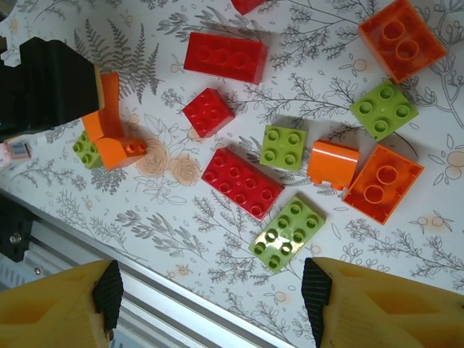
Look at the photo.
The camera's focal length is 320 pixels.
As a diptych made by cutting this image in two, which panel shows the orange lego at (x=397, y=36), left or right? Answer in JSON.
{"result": "right"}
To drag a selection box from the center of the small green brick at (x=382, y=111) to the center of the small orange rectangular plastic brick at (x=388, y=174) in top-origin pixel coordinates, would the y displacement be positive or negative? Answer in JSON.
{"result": "positive"}
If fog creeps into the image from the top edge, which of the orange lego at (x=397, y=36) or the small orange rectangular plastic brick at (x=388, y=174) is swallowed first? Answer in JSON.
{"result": "the orange lego"}
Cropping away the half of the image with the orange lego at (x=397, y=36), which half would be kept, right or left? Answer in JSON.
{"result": "left"}
